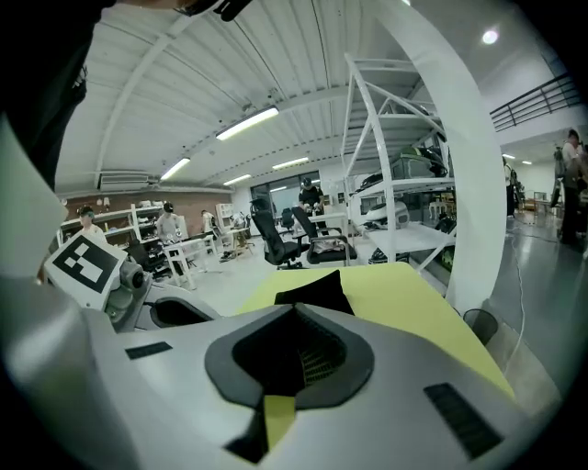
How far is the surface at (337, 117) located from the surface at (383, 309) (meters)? 3.75 m
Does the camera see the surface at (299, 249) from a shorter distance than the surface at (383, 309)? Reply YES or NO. NO
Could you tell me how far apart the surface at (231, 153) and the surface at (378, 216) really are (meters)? 4.11 m
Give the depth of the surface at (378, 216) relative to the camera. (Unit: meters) 1.21 m
